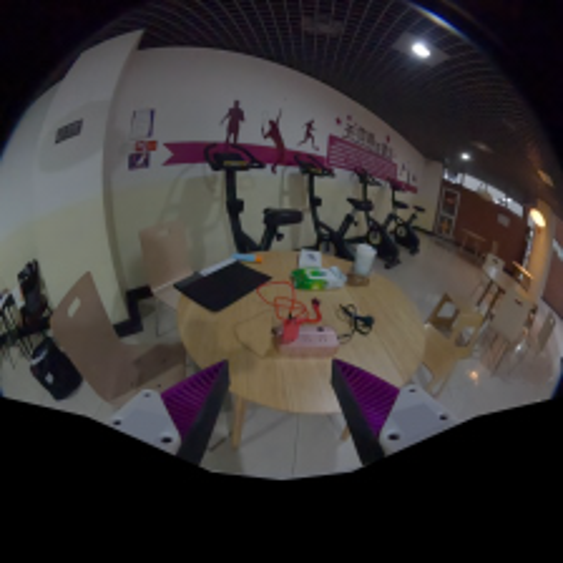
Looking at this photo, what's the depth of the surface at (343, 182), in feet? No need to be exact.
10 feet.
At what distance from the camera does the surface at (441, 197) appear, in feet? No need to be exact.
18 feet.
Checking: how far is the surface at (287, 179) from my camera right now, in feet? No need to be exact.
8 feet.
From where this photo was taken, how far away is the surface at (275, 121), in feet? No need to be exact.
7 feet.
